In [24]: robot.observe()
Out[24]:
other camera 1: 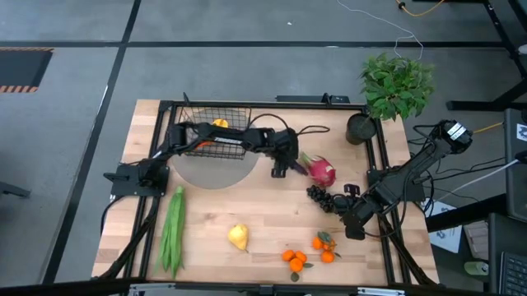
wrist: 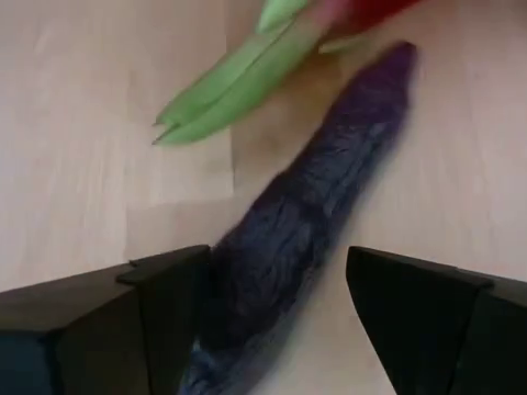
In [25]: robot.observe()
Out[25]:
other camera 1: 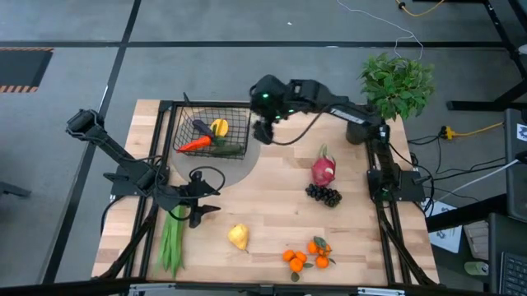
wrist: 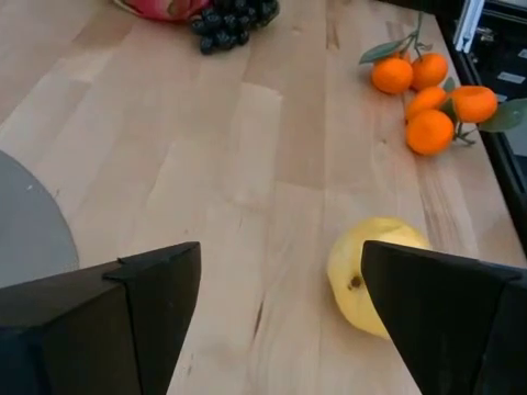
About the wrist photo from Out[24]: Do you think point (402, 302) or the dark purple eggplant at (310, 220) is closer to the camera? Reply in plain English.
Point (402, 302), it seems.

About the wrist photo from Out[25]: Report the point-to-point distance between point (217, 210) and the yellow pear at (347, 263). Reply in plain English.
My estimate is 12.0 centimetres.

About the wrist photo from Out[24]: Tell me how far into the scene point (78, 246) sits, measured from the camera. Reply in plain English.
About 15.9 centimetres.

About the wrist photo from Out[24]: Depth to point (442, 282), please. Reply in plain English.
The depth is 7.4 centimetres.

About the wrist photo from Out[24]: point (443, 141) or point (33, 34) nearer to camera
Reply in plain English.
Closer: point (443, 141)

